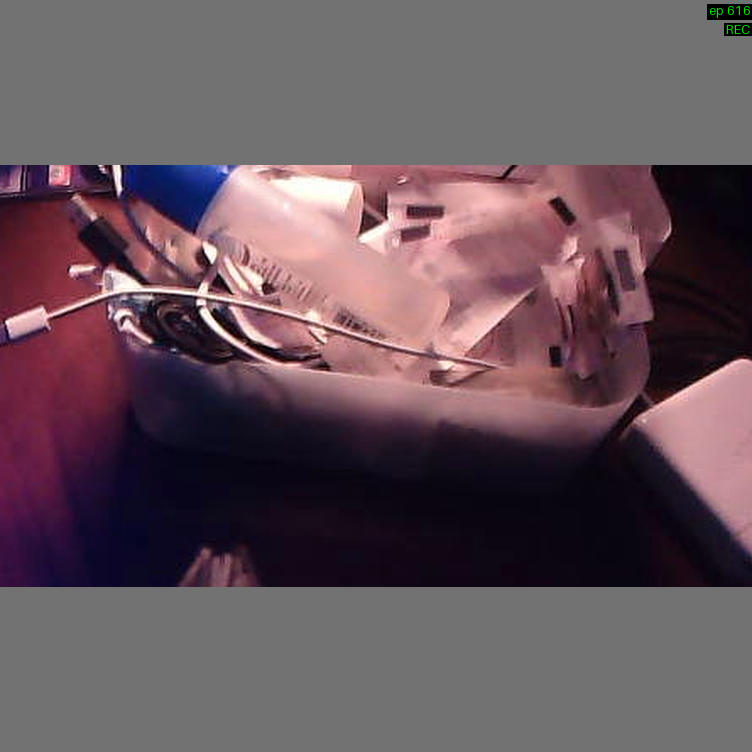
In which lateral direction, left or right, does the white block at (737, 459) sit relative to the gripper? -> right
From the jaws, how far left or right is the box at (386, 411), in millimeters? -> right: 43
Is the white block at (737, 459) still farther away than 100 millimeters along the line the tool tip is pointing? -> yes
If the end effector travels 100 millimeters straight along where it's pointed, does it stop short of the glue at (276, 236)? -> yes
